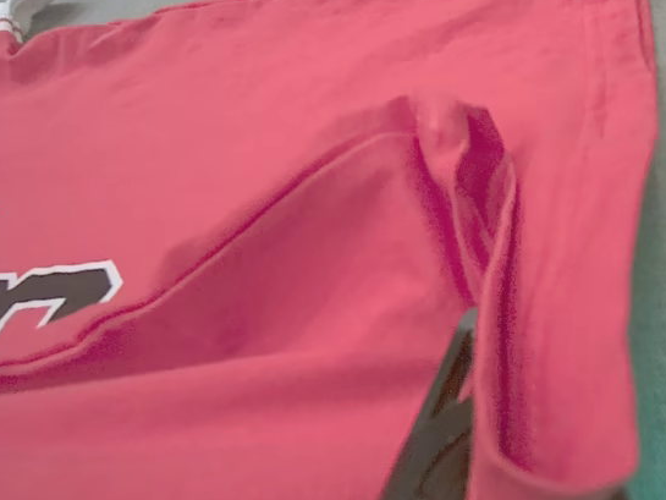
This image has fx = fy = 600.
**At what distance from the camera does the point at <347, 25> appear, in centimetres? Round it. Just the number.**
22

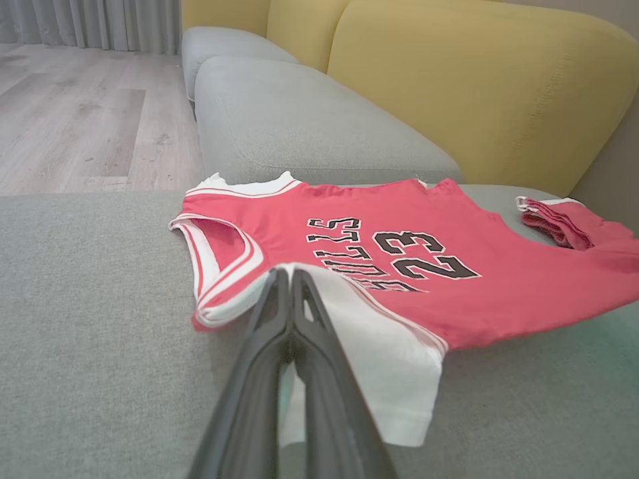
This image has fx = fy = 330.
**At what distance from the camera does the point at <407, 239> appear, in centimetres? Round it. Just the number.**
38

